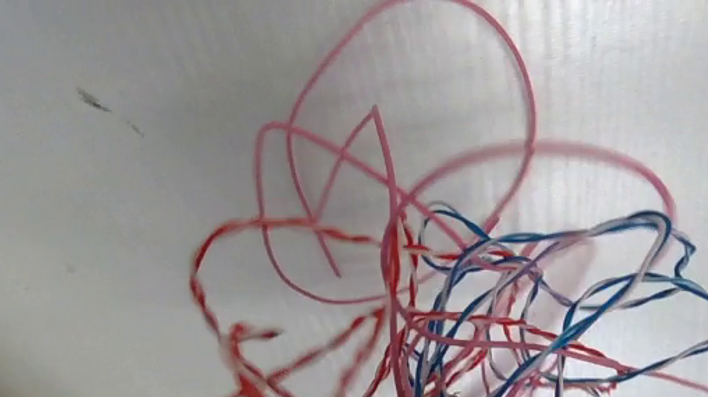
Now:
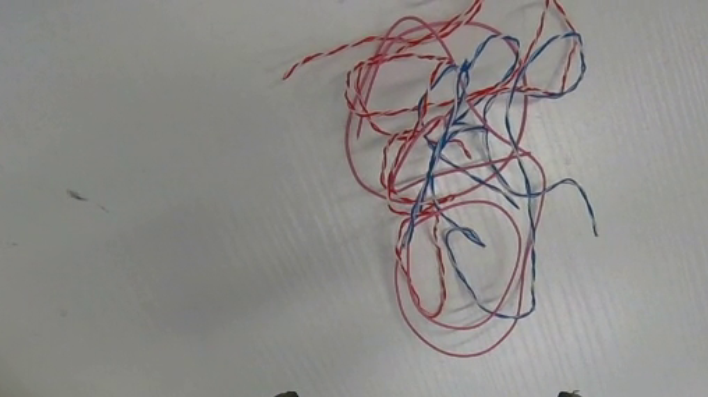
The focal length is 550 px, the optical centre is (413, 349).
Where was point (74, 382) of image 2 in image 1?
[86, 354]
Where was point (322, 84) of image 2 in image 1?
out of view
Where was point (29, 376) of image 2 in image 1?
[24, 339]
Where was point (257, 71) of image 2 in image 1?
out of view
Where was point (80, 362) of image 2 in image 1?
[94, 333]
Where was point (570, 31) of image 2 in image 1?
out of view
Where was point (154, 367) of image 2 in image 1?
[195, 351]
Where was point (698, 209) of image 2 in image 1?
out of view
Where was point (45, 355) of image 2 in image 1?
[45, 317]
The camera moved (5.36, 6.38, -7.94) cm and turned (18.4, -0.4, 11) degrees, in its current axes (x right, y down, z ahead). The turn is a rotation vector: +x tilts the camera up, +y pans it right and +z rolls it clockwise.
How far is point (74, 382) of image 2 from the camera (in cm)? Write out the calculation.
Match in image 1: (86, 354)
Lens distortion: small
With the camera's turn undone = (86, 354) rotated by (-18.4, 0.4, -11) degrees = (92, 605)
Disparity in y = 605 − 382 = 223 px
Pixels from centre = 605 − 349 = 256 px
Depth = (focal length × move down − pixels from centre × move ahead) ÷ disparity = (550 × 6.38 − 256 × (-7.94)) ÷ 223 = (3509 − (-2032.64)) ÷ 223 = 5541.64 ÷ 223 = 24.9 cm
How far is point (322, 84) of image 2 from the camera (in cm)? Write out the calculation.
Match in image 1: out of view, so can't triangulate
Depth ≈ 22.8 cm
